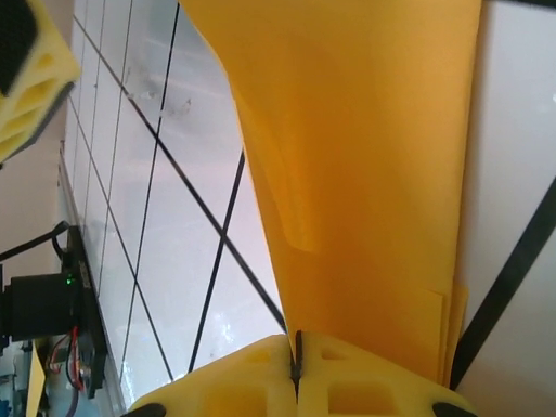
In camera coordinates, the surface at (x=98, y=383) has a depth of 389 mm.
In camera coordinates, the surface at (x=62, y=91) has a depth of 106 mm.
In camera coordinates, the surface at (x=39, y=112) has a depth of 106 mm.
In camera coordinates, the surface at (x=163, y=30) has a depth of 232 mm.
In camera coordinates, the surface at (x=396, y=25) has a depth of 88 mm.
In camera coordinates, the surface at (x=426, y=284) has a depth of 86 mm.
